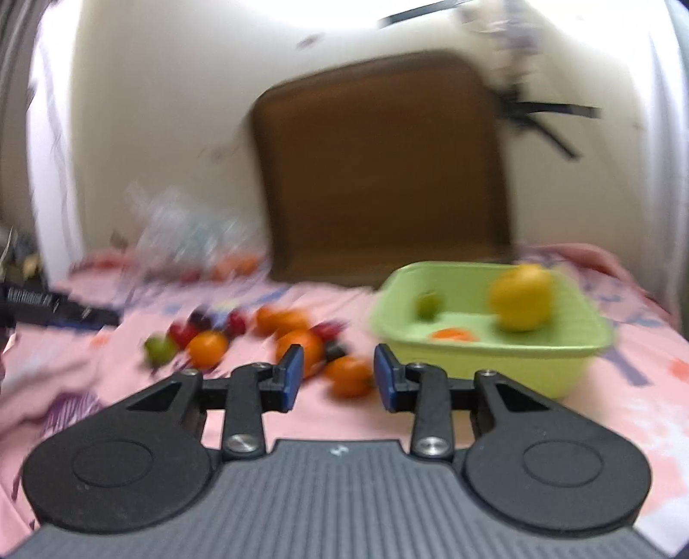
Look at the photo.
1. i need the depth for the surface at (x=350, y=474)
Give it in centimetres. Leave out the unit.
4.6
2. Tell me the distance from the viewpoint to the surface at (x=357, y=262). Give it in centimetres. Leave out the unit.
47.5
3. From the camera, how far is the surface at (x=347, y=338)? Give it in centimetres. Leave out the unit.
29.5
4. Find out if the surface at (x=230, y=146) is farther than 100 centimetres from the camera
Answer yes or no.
no
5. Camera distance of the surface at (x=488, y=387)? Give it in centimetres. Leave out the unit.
7.8
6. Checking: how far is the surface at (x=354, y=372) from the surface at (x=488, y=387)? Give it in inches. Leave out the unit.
5.5
